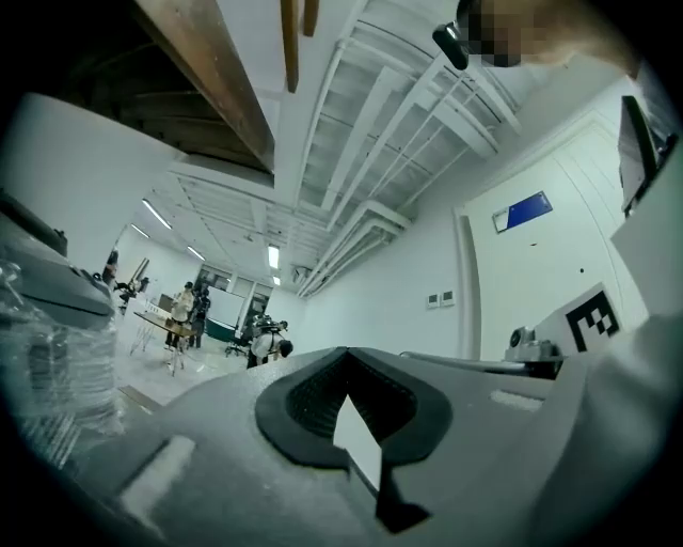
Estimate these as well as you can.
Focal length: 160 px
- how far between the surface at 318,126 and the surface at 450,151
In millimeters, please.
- 1035 mm
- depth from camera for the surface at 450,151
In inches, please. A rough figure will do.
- 36 in
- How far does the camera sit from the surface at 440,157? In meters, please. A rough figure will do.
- 1.01 m
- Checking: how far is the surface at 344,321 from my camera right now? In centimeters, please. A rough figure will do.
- 215 cm
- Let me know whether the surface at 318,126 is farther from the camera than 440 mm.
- Yes
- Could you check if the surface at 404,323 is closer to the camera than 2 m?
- Yes
